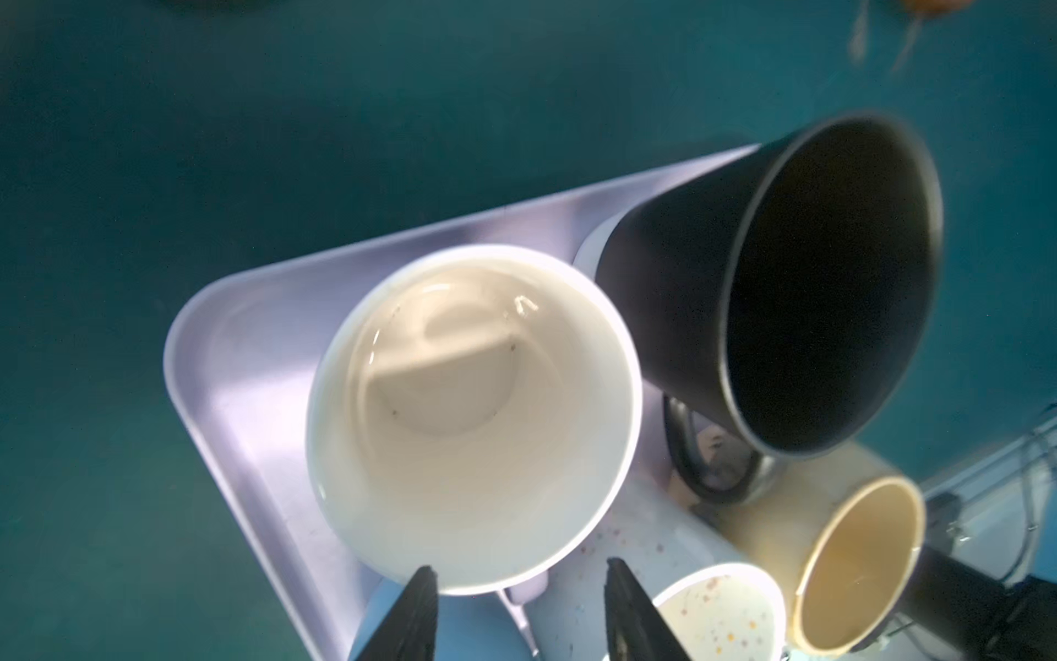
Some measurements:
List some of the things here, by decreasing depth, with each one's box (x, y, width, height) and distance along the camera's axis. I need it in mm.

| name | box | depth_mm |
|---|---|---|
| speckled white cup | [526, 476, 260, 185] | 164 |
| black mug | [595, 114, 347, 389] | 151 |
| lavender plastic tray | [164, 147, 591, 514] | 144 |

